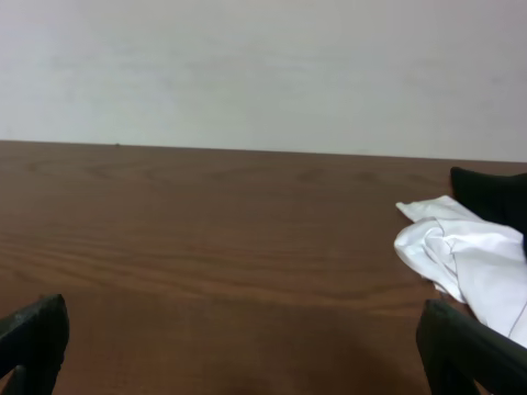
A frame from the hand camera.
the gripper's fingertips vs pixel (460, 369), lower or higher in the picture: Higher.
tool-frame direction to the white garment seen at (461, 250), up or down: Down.
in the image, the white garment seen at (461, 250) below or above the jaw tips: Above.
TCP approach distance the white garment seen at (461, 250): 23cm.
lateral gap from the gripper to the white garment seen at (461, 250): Right: 22cm.
